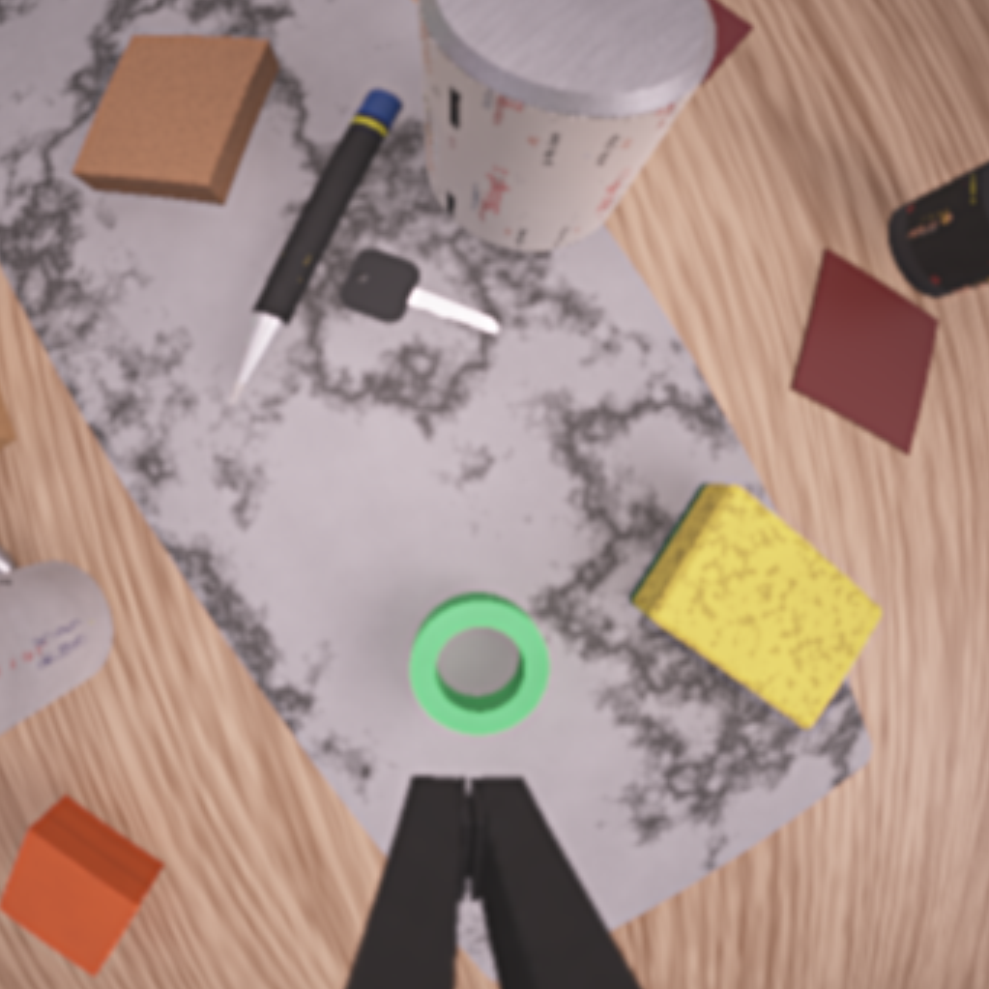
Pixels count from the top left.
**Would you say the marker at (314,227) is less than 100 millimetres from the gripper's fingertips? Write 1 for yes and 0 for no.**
0

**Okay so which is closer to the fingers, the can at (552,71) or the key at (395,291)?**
The can

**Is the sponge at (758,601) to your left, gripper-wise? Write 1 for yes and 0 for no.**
0

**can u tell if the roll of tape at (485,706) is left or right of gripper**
Right

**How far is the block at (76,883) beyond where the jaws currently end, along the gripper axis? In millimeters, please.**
Roughly 96 millimetres

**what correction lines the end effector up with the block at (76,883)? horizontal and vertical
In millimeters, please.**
Left by 155 millimetres, then down by 103 millimetres

